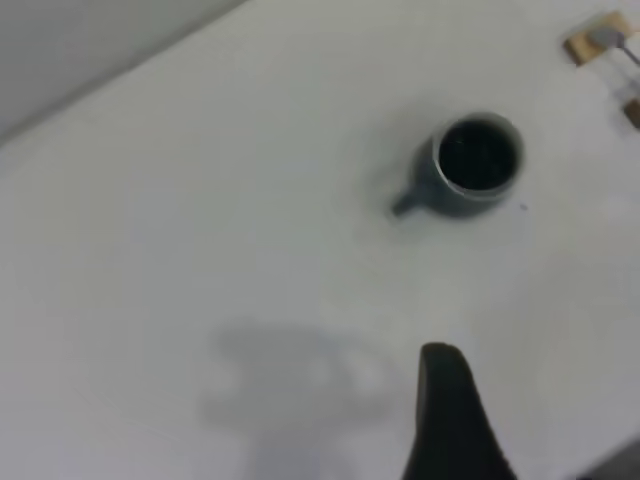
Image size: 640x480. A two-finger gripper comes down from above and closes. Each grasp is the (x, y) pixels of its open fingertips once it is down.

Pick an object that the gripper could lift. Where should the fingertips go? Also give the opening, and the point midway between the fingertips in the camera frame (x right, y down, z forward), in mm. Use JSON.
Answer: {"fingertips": [[426, 141], [501, 204]], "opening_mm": 90, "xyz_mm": [126, -69, 566]}

